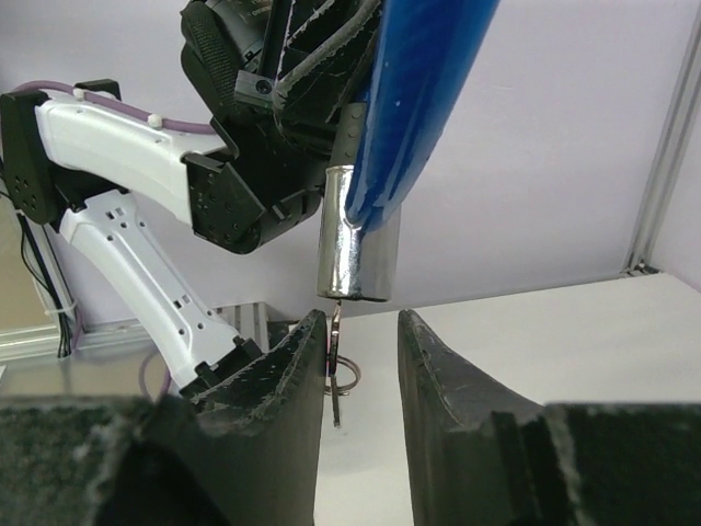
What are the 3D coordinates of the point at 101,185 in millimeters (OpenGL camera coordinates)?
(-234, 73, -447)

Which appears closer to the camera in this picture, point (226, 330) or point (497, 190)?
point (226, 330)

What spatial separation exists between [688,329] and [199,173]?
74.3cm

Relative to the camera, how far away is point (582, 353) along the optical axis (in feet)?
2.169

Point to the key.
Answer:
[332,374]

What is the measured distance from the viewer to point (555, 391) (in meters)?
0.600

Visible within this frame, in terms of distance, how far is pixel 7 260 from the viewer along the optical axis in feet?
2.680

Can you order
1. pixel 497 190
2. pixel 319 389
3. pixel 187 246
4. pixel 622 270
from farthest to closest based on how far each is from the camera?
pixel 622 270 → pixel 497 190 → pixel 187 246 → pixel 319 389

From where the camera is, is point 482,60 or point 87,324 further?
point 87,324

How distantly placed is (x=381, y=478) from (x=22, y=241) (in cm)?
56.5

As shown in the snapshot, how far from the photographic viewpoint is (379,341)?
2.310 ft

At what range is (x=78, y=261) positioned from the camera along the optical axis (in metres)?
0.695

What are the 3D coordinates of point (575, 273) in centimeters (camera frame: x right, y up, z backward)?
(44.0, -2.0, -90.5)

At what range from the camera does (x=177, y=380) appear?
0.448 meters

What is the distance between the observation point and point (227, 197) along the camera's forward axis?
30.0 cm

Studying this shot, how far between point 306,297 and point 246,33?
0.594m

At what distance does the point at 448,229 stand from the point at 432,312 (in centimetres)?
15.0

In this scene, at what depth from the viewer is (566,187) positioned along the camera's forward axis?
80.8 cm
